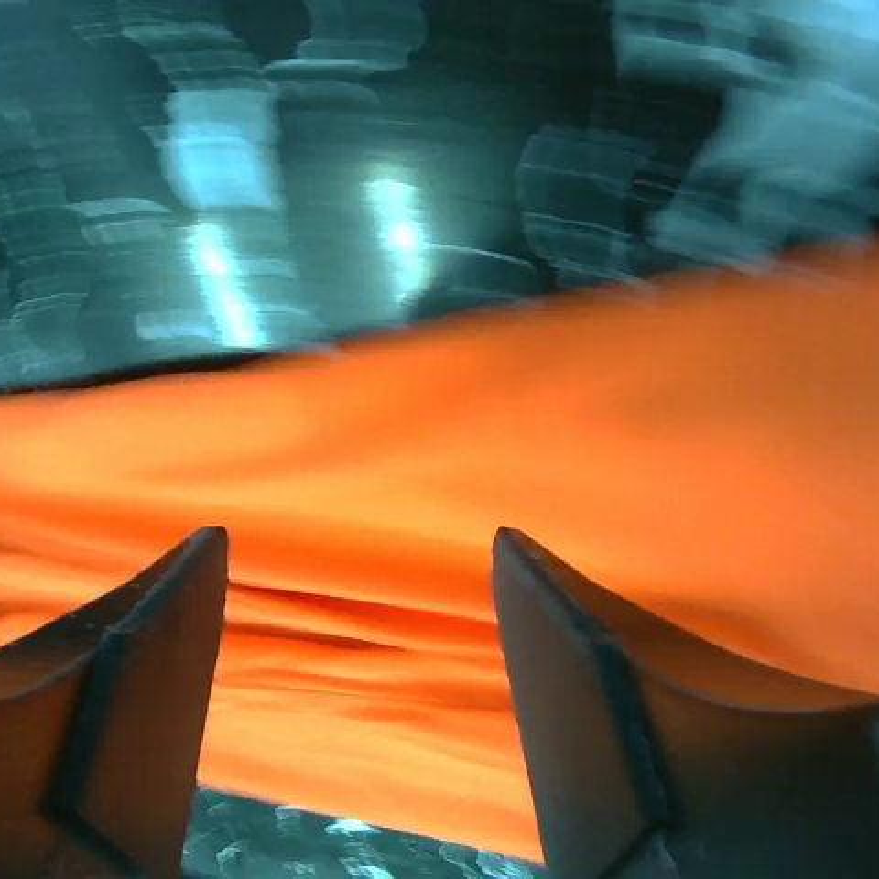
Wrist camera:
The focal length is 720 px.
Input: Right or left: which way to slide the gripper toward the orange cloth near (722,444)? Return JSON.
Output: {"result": "right"}
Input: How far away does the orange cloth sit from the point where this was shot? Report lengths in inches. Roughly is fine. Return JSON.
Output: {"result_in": 6}
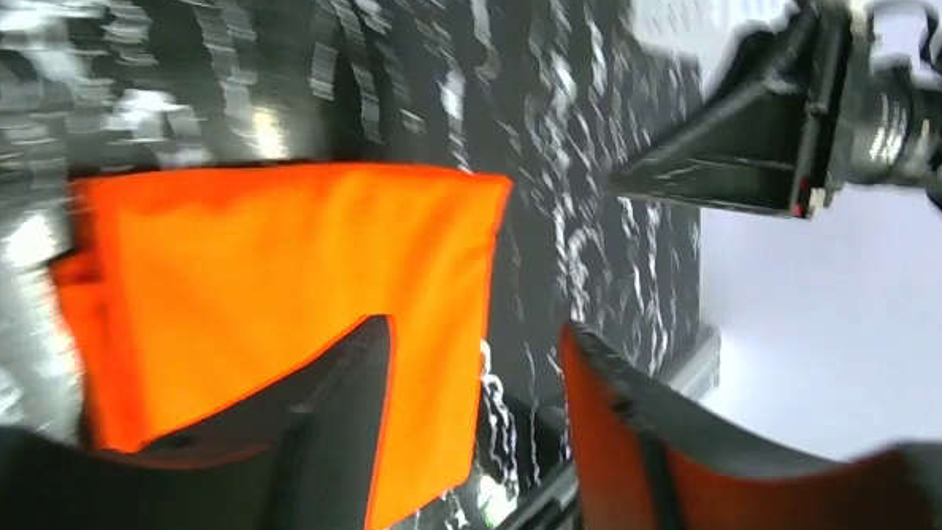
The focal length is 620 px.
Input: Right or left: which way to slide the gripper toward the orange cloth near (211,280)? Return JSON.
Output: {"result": "left"}
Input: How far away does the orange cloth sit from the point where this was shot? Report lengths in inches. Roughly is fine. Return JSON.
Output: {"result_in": 11}
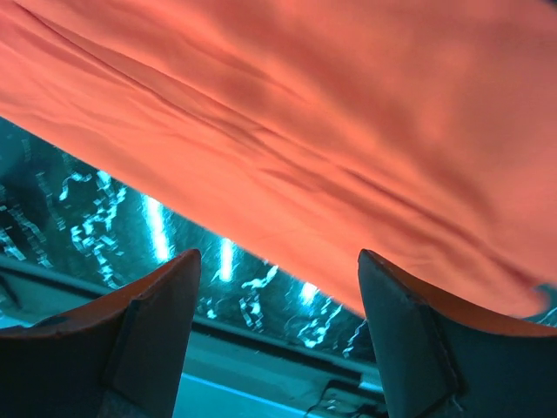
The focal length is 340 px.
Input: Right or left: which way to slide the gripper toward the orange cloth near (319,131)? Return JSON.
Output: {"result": "right"}
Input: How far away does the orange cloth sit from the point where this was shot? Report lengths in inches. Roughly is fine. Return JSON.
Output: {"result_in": 7}
